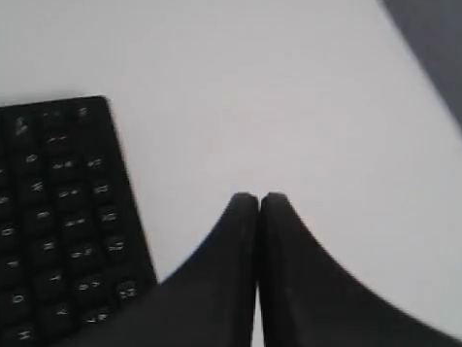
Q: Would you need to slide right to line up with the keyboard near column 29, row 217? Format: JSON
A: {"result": false}
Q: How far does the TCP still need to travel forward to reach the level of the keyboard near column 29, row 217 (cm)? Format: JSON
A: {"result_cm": 14.5}
